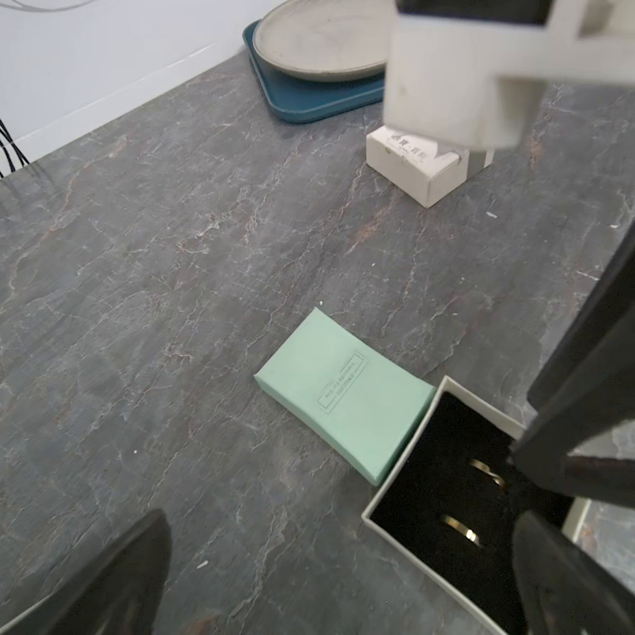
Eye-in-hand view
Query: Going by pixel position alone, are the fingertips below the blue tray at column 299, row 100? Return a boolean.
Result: true
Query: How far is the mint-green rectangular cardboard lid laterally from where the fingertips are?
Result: right: 0.8 cm
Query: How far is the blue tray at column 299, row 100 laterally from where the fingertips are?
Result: left: 4.4 cm
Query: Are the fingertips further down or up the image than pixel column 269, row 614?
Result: up
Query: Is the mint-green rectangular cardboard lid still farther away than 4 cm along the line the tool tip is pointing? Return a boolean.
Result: true
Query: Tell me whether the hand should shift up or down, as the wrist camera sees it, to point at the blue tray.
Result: up
